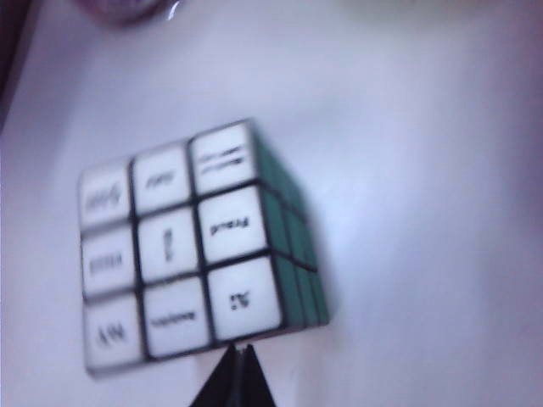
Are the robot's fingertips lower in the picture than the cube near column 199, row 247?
Yes.
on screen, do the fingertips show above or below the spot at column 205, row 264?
The fingertips appear below the spot at column 205, row 264 in the picture.
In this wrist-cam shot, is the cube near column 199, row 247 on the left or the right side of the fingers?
Going by the photo, left.
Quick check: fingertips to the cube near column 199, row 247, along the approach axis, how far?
About 2.0 cm, forward only.
